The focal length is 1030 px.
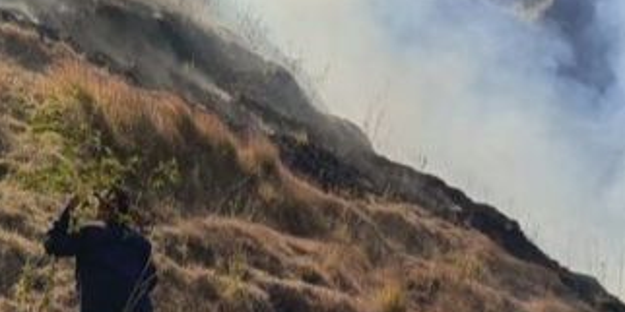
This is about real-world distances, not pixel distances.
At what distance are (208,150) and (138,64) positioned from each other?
5713 millimetres

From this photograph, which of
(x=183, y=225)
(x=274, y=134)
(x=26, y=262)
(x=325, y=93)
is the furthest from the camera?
(x=325, y=93)

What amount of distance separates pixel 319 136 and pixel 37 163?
9.29m

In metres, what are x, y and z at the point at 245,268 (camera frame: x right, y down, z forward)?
(-0.69, 1.16, 10.50)

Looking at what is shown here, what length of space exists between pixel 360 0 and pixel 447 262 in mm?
33492

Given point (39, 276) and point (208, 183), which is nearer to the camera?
point (39, 276)

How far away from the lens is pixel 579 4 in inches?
2029

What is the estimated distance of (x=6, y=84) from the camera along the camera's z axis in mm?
11762

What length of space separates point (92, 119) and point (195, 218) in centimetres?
174

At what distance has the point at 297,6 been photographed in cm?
4540

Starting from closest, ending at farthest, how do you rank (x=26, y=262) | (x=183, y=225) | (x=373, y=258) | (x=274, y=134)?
(x=26, y=262), (x=183, y=225), (x=373, y=258), (x=274, y=134)

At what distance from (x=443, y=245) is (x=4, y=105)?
6443mm

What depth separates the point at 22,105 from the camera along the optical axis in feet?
37.3

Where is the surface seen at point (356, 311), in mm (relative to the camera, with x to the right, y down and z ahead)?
(449, 1610, 10630)

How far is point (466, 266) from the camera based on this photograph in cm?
1379

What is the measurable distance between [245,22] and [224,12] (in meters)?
1.75

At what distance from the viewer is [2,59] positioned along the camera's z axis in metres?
12.9

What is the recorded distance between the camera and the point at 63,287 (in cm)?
851

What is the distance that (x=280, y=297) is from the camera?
10.4 metres

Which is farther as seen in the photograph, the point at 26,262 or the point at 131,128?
the point at 131,128

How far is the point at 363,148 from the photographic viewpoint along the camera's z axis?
20.1m

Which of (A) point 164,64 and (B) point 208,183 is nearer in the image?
(B) point 208,183

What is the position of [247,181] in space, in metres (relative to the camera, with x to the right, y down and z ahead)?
(-0.81, 0.31, 12.67)
